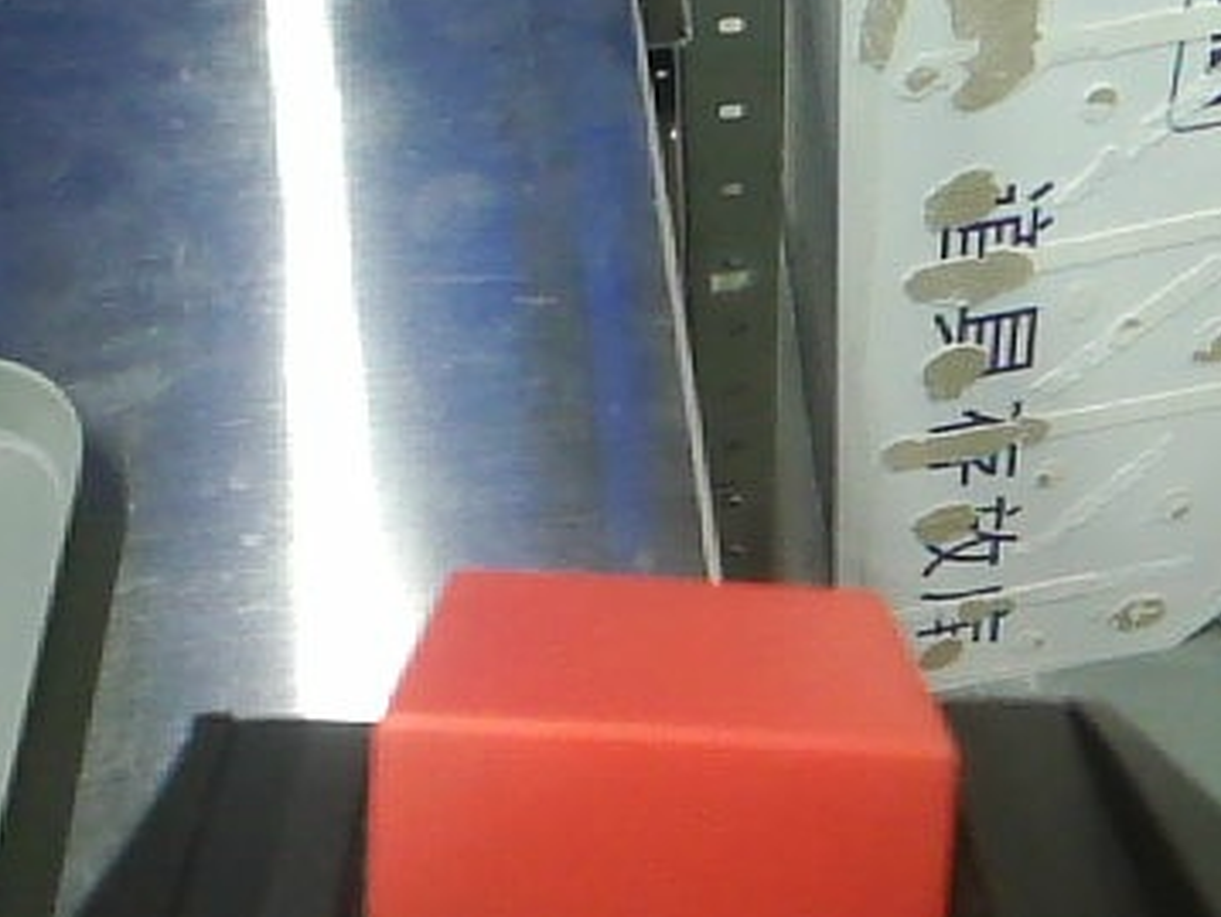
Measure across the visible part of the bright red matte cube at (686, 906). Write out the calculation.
True size: about 3.3 cm
Edges: (366, 906), (946, 906)
Size in the image = 946 - 366 = 580 px
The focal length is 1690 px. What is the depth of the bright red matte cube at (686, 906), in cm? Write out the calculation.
Distance from the camera = focal length * true size / size in the image = 1690 * 3.3 / 580 = 9.6 cm
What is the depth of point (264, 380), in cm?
38.3
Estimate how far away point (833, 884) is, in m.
0.097
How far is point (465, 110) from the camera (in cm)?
44.9
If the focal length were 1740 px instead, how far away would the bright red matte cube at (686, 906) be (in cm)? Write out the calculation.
Distance from the camera = focal length * true size / size in the image = 1740 * 3.3 / 580 = 9.9 cm
